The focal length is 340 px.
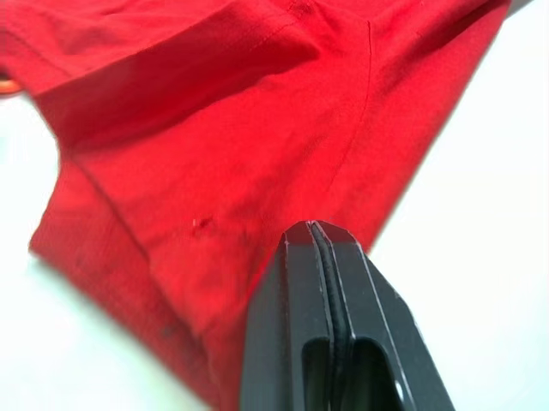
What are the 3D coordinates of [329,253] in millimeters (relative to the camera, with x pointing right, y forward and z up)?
(12, 71, -10)

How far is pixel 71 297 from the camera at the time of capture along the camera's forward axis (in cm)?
9.3

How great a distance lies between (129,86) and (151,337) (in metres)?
0.081

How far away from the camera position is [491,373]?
0.276 ft

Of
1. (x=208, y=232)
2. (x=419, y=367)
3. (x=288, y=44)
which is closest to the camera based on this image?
(x=419, y=367)

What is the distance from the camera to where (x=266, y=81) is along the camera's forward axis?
131 millimetres

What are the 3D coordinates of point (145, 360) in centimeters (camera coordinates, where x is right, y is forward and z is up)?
(-3.2, 8.3, -3.8)

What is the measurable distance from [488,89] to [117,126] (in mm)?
145

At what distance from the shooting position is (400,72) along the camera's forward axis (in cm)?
13.4

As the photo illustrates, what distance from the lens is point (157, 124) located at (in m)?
0.120

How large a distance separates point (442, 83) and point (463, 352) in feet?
0.329

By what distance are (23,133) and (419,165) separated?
0.156 meters

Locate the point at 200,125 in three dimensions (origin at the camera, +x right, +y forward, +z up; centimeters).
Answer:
(-2.6, 12.2, 2.9)

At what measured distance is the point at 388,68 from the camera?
13.3cm

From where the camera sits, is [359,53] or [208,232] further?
[359,53]

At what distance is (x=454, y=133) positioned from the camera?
4.84 inches

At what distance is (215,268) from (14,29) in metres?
0.160

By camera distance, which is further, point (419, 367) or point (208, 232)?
point (208, 232)

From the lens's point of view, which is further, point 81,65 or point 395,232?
point 81,65

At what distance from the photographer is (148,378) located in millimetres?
81

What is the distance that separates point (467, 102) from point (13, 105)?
0.630 ft

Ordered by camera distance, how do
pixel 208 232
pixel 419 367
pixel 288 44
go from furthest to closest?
pixel 288 44 → pixel 208 232 → pixel 419 367

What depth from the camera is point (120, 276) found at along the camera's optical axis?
9.1 cm
